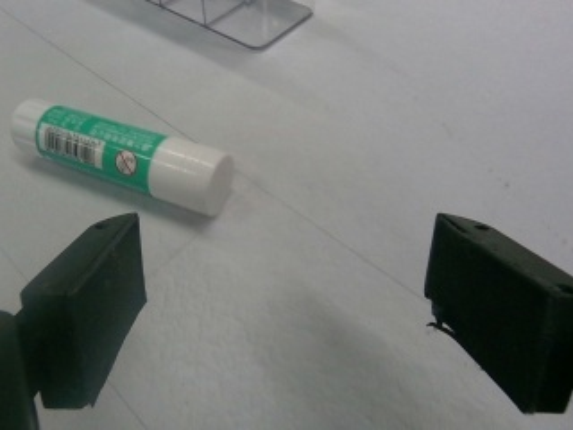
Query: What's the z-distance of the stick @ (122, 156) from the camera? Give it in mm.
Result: About 146mm
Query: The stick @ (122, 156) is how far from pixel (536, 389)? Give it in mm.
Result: About 141mm
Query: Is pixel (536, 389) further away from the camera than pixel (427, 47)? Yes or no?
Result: No
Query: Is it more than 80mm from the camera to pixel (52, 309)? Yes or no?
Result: No
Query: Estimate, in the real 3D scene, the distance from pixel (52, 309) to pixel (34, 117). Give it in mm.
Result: About 129mm
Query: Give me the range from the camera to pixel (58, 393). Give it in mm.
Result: About 63mm
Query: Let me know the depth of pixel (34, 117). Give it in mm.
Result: About 153mm
